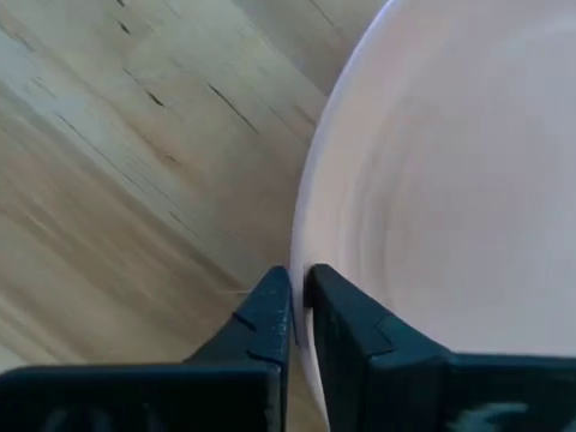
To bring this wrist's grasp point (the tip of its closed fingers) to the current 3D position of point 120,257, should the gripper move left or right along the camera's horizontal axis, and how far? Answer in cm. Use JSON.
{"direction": "left", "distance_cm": 5.4}

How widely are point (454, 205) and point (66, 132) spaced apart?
118 millimetres

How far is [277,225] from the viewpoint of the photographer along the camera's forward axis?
120mm

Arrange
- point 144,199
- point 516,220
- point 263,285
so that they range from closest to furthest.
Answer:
point 263,285
point 144,199
point 516,220

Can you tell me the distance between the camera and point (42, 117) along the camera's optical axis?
101 mm

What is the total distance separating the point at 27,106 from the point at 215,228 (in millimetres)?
61

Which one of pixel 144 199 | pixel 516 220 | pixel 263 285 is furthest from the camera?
pixel 516 220

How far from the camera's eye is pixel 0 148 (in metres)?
0.10

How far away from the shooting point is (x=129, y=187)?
0.11 meters

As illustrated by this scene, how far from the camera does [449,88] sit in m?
0.12

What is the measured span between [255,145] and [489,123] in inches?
2.86

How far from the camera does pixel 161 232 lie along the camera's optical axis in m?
0.11

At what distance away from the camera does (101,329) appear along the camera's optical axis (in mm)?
117

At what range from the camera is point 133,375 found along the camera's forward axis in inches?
1.33

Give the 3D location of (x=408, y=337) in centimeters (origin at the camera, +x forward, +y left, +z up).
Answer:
(6.8, -2.0, -2.1)

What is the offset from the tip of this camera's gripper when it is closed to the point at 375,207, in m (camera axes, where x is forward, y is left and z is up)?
(0.014, -0.023, 0.022)

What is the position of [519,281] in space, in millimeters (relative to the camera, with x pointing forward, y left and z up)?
(137, -78, -22)

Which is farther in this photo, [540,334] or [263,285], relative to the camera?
[540,334]

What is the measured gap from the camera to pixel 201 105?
0.356 feet

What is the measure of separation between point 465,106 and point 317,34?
50 millimetres

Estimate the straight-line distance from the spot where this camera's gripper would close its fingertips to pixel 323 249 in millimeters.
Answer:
13

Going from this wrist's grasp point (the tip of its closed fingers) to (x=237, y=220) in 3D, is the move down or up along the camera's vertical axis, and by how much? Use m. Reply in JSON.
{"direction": "up", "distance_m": 0.018}

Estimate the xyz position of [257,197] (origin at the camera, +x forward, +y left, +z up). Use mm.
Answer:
(117, 9, 6)

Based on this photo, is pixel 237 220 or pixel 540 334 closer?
pixel 237 220

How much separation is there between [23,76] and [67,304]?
66 millimetres

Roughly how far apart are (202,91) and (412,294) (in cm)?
9.2
